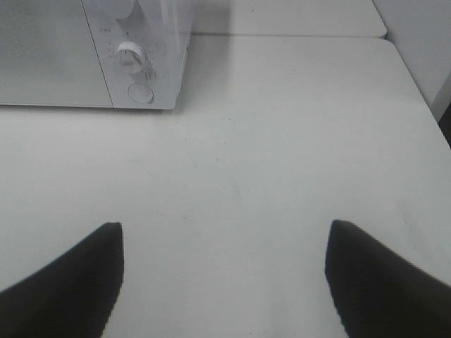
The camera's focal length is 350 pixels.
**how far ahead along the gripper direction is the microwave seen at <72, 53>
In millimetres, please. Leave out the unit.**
388

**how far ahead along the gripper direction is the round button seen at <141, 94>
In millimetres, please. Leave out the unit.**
412

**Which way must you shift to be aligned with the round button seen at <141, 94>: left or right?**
left

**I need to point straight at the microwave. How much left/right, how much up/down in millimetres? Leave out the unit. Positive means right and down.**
(-193, -32)

